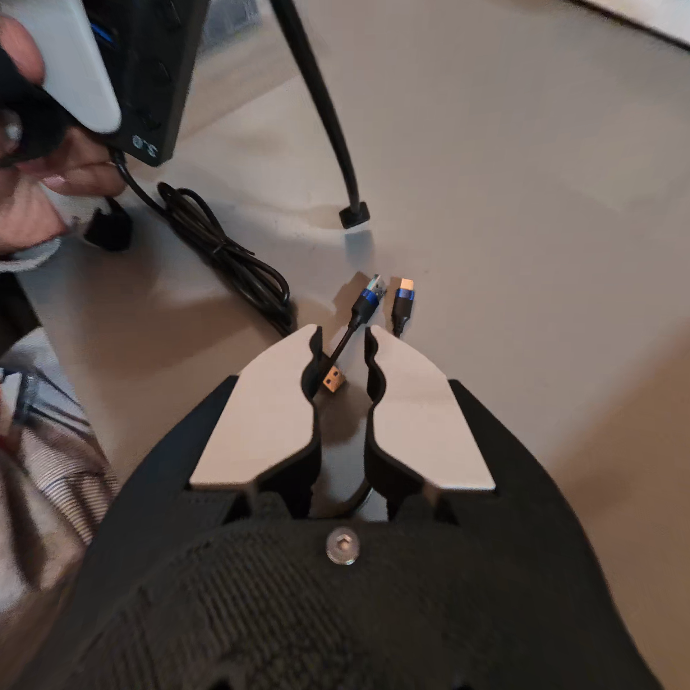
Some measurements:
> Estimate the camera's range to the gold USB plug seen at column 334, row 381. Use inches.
6.3
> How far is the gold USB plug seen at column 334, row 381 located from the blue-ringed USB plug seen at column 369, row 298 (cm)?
5.2
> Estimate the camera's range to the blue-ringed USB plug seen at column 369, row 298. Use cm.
16.8
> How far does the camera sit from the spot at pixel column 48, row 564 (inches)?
7.3
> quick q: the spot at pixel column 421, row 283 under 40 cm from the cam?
yep
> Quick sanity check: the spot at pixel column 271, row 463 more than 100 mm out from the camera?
nope
